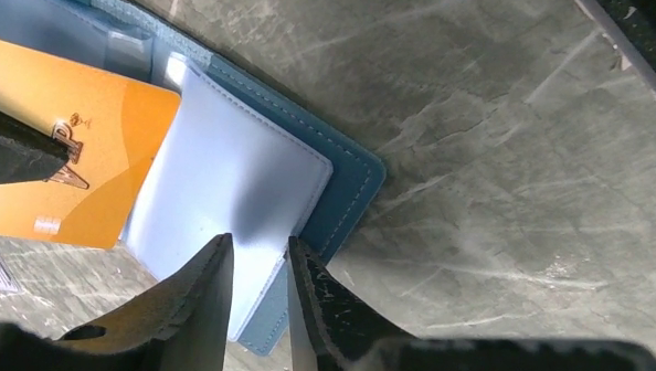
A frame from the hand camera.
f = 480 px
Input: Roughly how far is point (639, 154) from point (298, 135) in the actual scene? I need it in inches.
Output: 3.0 in
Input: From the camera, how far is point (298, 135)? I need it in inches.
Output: 5.1 in
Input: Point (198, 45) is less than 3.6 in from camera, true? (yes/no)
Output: No
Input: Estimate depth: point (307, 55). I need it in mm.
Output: 122 mm
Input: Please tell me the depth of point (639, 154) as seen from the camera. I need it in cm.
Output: 10.0 cm
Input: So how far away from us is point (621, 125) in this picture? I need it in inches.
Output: 3.9 in
